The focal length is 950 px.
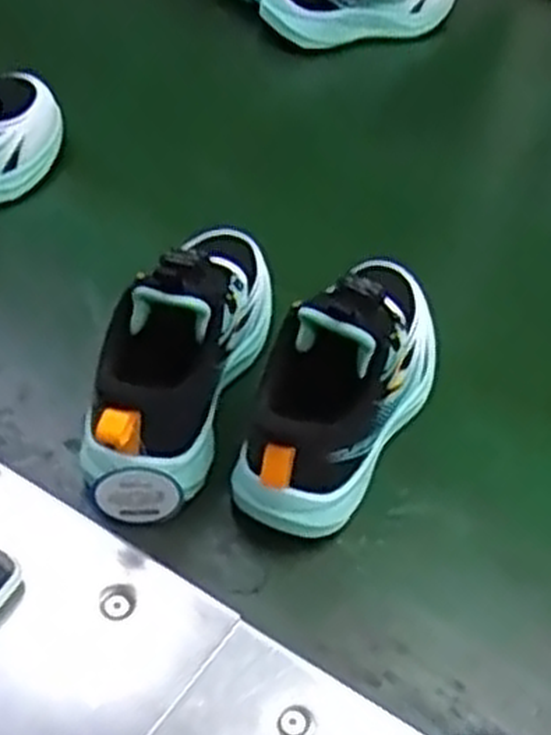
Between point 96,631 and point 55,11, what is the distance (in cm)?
57.8

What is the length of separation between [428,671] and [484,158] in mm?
779

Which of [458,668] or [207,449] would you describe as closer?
[458,668]

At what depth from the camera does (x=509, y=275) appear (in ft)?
3.912

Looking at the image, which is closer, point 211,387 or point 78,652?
point 78,652

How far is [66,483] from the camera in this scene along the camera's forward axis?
1.802 ft

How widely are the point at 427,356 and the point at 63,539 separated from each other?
24.4cm

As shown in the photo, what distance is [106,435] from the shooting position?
0.470m

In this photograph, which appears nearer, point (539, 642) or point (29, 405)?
point (539, 642)

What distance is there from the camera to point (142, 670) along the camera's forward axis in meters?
0.460

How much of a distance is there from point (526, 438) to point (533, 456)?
14 mm

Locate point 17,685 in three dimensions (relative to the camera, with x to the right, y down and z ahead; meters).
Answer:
(-0.125, 0.154, 0.453)

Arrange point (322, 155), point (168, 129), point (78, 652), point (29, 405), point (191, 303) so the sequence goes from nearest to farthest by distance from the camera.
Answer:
point (78, 652)
point (191, 303)
point (29, 405)
point (168, 129)
point (322, 155)

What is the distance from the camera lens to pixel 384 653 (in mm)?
492

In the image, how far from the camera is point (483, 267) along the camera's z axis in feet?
3.912

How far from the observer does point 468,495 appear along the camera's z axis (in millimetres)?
572

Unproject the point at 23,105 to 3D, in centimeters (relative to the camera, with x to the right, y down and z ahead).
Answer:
(-17.8, -18.3, 71.1)

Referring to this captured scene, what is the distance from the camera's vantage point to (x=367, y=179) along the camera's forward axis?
0.994 meters

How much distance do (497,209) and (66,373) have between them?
71.0cm

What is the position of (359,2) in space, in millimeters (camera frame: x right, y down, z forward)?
(74, -312, 857)

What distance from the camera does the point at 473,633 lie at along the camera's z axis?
1.666 feet

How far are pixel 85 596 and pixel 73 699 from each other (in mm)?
56

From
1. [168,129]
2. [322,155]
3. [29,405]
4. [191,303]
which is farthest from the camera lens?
[322,155]
